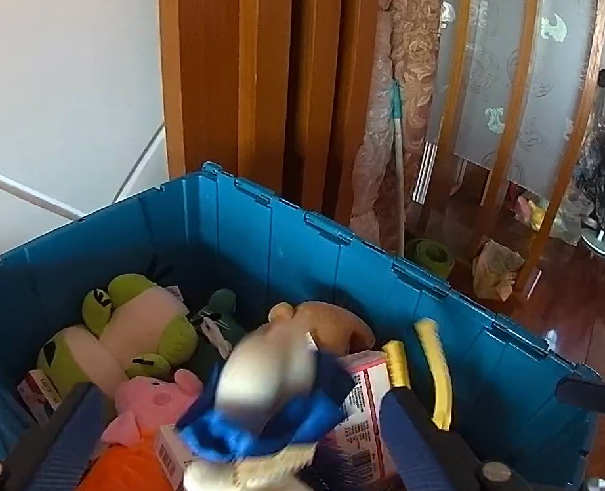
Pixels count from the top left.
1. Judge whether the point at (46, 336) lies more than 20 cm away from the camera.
Yep
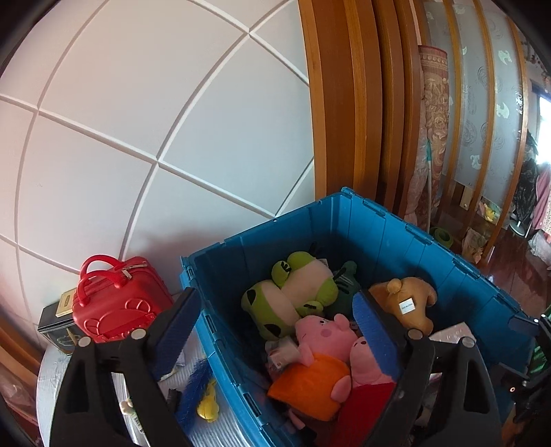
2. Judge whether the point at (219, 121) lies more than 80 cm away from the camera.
Nope
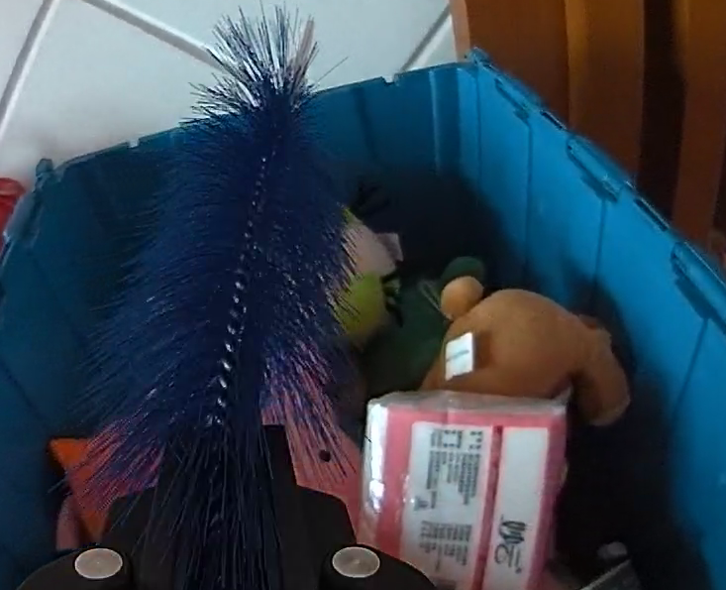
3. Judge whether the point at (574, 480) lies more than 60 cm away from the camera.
Nope
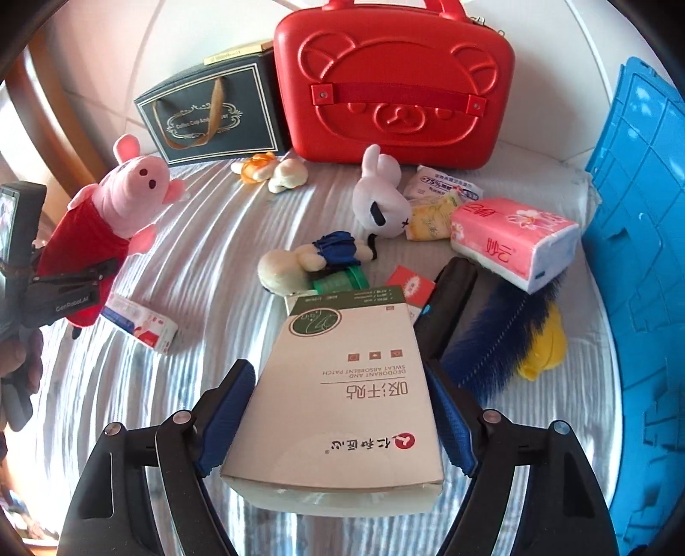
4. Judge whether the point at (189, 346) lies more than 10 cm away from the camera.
Yep
